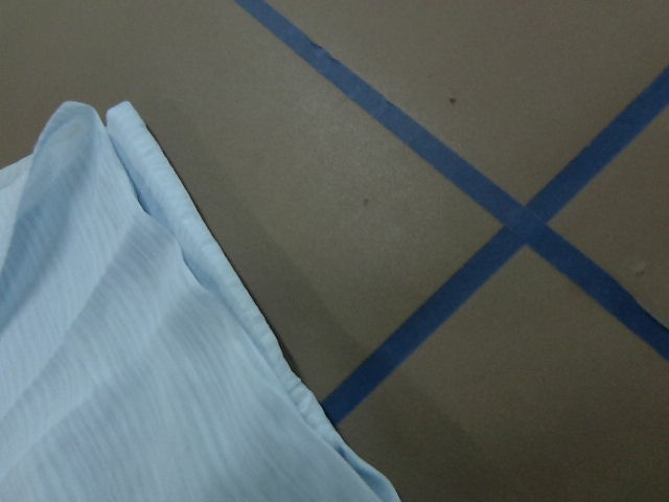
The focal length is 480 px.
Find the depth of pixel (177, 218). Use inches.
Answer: 8.2 inches
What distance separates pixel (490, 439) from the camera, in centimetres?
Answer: 16.0 centimetres
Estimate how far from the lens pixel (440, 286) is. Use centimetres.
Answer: 18.0 centimetres
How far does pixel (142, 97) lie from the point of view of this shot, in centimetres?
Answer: 25.7 centimetres
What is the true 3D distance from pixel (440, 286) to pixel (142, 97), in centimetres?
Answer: 18.7 centimetres
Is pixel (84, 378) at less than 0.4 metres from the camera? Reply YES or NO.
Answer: YES
